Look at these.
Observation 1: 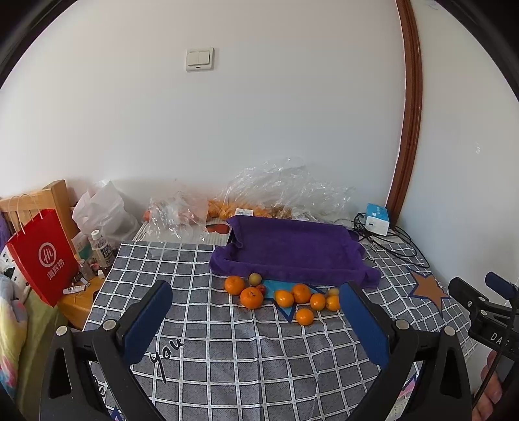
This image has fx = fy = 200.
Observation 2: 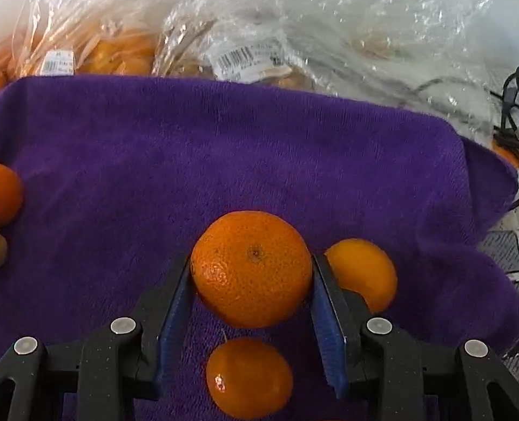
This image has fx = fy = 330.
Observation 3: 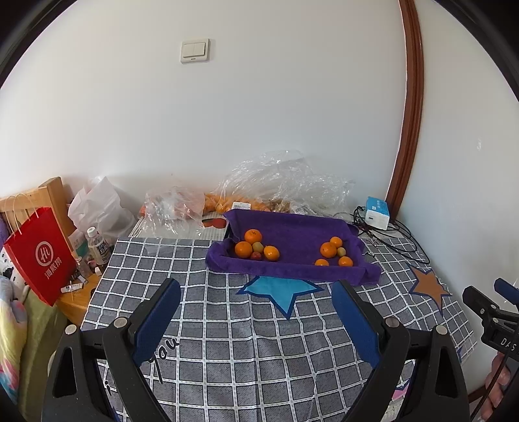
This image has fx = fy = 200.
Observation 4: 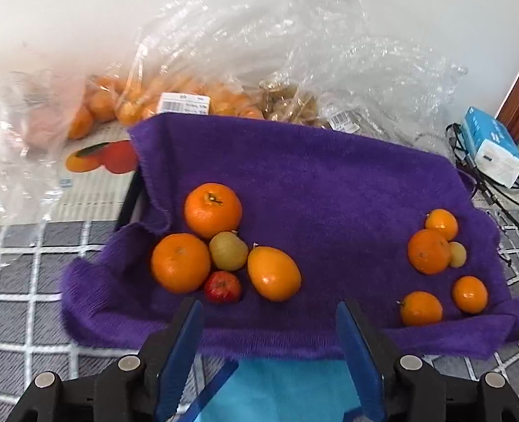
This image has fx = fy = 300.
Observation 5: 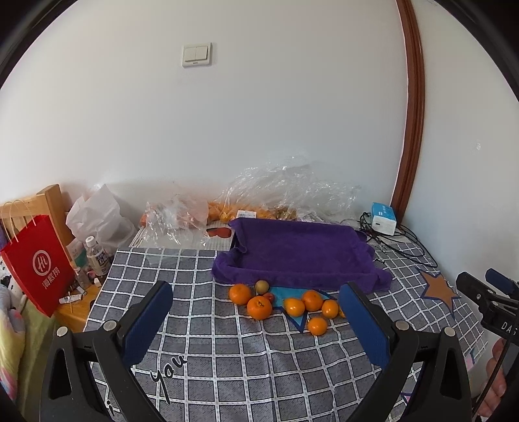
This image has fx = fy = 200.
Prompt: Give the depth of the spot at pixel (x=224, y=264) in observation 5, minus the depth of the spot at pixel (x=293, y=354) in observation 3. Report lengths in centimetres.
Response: 11.2

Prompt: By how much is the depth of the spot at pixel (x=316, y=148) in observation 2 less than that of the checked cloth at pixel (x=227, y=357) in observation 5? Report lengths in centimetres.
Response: 6.3

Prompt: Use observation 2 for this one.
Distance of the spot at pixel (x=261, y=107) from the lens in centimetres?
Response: 18.3

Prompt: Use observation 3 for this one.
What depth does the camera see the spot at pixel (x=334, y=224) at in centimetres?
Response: 55.1

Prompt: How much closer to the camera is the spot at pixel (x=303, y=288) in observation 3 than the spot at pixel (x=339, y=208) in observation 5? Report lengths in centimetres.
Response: 23.2

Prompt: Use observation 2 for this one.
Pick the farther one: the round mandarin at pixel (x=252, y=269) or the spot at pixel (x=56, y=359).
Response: round mandarin at pixel (x=252, y=269)

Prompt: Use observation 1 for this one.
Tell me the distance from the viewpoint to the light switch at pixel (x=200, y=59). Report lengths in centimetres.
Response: 43.9

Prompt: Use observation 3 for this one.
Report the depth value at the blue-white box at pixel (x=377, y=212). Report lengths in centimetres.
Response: 58.2

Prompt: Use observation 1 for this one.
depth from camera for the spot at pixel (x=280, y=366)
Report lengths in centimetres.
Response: 24.5

